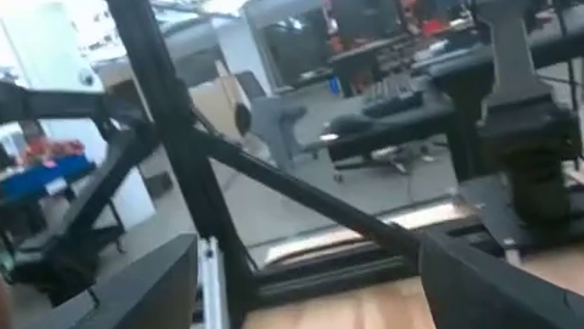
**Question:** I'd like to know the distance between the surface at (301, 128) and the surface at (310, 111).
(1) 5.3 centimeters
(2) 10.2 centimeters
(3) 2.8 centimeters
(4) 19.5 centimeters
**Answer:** (4)

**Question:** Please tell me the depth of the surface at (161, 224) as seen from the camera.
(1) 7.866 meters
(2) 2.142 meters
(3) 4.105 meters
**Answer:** (3)

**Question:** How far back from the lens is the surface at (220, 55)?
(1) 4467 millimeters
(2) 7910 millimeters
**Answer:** (1)

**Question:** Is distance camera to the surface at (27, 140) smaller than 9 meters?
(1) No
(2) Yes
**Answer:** (2)

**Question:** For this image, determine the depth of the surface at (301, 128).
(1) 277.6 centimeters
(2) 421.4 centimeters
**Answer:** (2)

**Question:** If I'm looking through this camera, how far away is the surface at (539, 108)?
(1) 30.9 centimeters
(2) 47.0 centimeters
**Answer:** (2)

